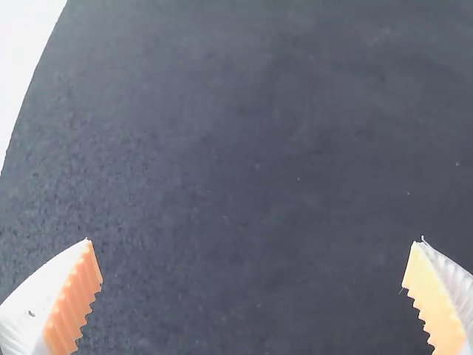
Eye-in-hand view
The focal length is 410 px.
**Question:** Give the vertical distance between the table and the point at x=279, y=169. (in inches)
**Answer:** 0.0 inches

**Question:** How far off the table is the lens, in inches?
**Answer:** 12.0 inches

